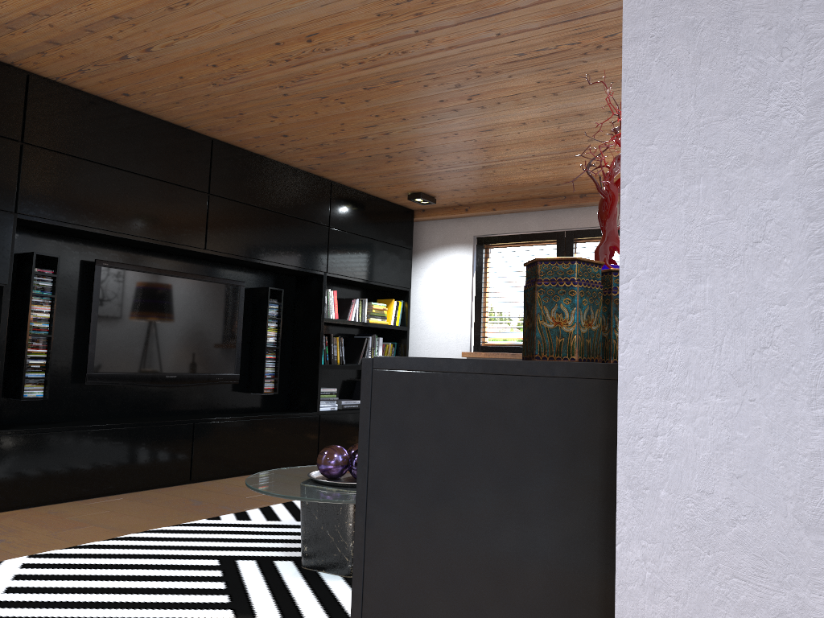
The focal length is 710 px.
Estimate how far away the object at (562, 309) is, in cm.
94.1
